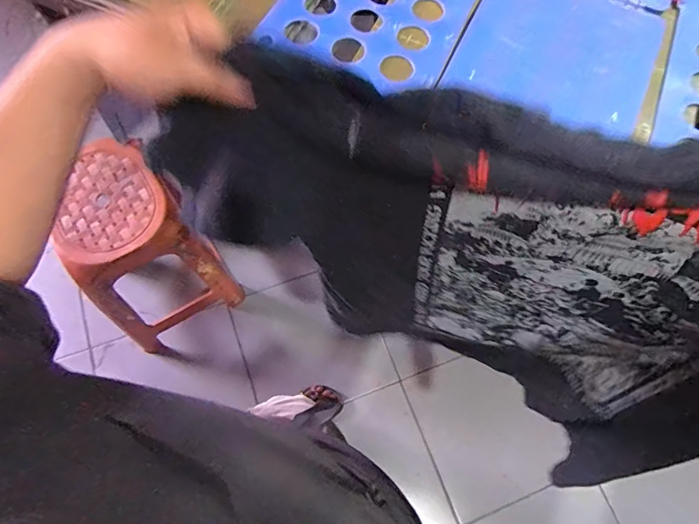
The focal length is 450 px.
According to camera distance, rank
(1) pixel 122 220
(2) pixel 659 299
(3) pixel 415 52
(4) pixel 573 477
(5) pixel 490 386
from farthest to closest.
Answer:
(5) pixel 490 386 > (1) pixel 122 220 > (4) pixel 573 477 > (3) pixel 415 52 > (2) pixel 659 299

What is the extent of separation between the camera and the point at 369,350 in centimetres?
128.4

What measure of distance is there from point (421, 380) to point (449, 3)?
3.244 ft

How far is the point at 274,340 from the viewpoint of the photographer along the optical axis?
1.298 meters

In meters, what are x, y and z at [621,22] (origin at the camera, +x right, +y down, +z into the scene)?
(0.343, -0.302, 0.567)

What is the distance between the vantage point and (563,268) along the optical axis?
383 millimetres

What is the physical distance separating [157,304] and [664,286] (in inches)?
47.56

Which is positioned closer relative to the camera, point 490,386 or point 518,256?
point 518,256

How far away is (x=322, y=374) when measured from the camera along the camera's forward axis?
129.1 centimetres

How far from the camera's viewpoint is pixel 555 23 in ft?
1.842

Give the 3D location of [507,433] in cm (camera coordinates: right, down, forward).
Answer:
(43.6, 47.2, 123.9)

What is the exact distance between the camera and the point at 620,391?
1.638 feet

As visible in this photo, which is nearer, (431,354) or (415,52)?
(415,52)

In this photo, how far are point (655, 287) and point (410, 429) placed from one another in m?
1.044

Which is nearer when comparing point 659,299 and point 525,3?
point 659,299

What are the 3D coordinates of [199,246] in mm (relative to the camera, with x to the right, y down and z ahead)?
(-347, -35, 1045)

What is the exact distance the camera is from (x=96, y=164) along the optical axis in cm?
97.9

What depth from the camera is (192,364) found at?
1.285 metres

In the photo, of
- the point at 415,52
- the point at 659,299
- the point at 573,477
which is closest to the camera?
the point at 659,299

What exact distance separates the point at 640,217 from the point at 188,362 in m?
1.224

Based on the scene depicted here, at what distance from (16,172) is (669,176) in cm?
38.3

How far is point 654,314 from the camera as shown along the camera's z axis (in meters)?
0.368

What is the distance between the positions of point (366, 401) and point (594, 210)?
1090 millimetres
